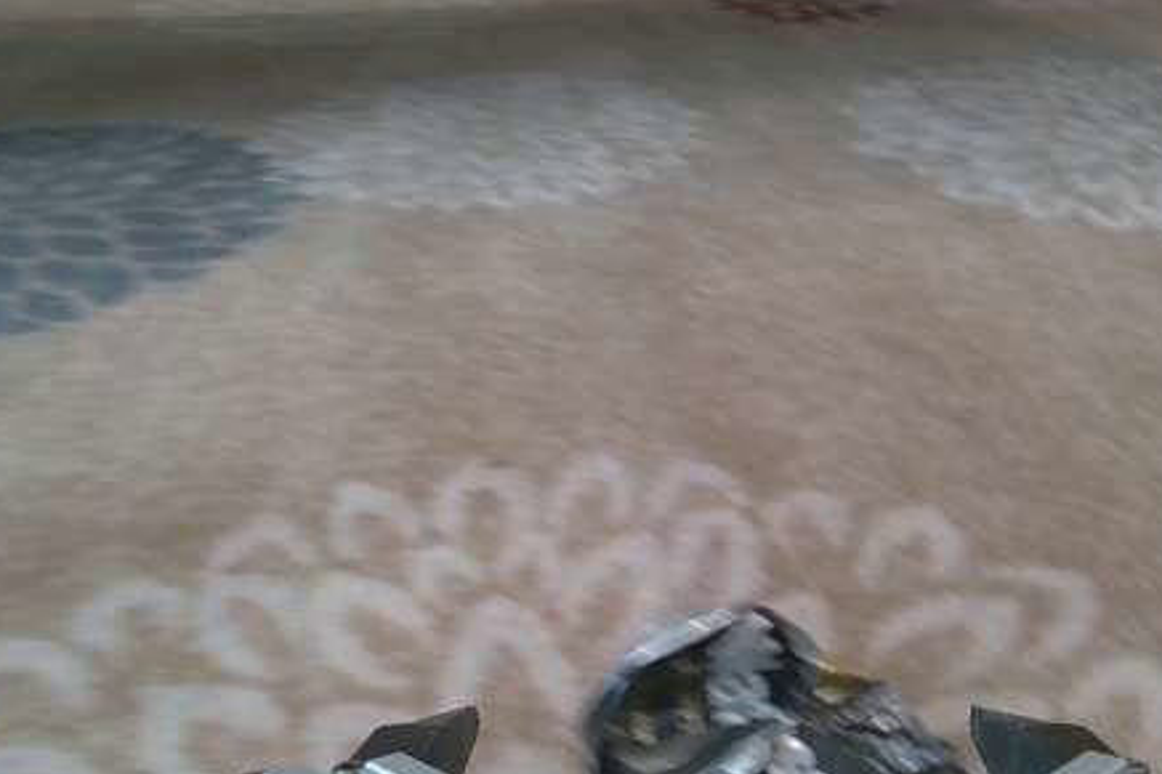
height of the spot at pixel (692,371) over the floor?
0.000 m

